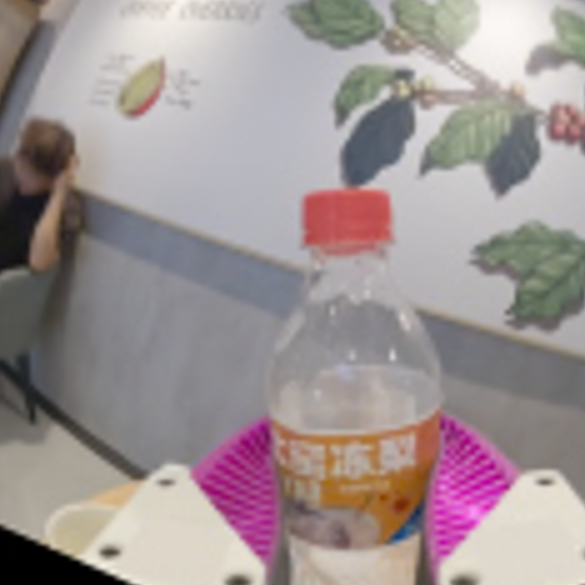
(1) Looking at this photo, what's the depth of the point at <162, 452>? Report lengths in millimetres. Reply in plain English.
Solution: The point at <162, 452> lies at roughly 1551 mm from the camera.
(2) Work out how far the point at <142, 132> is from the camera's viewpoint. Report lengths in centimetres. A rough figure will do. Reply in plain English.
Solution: The range from the camera to the point at <142, 132> is 152 cm.
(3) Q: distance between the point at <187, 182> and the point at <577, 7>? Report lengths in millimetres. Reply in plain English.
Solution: Going straight from the point at <187, 182> to the point at <577, 7> covers 1532 mm.
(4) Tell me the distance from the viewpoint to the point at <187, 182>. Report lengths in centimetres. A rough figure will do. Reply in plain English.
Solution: The point at <187, 182> lies at roughly 146 cm from the camera.
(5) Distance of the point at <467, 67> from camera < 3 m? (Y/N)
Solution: Y
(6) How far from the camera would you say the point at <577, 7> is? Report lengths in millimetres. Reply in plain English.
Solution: In this image, the depth of the point at <577, 7> is roughly 1036 mm.
